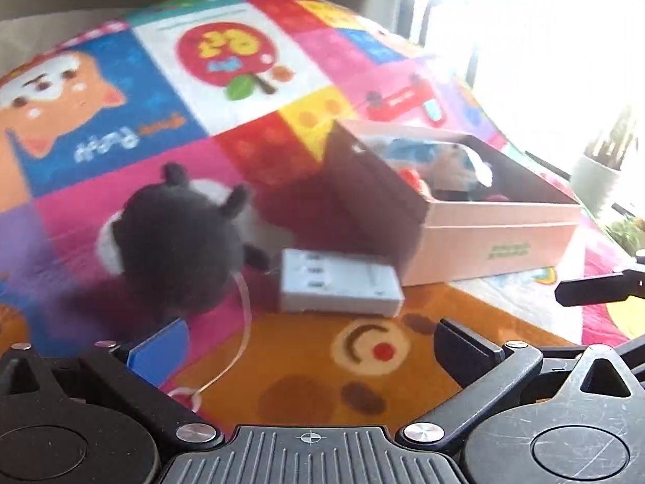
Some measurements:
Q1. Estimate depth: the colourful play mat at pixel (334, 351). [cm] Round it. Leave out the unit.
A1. 22

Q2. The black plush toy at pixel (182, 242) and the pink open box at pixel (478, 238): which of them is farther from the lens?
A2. pink open box

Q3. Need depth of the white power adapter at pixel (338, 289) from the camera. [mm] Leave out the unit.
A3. 237

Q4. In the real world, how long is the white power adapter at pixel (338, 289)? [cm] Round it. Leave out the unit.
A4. 8

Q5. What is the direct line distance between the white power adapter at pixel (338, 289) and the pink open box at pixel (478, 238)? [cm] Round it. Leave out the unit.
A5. 12

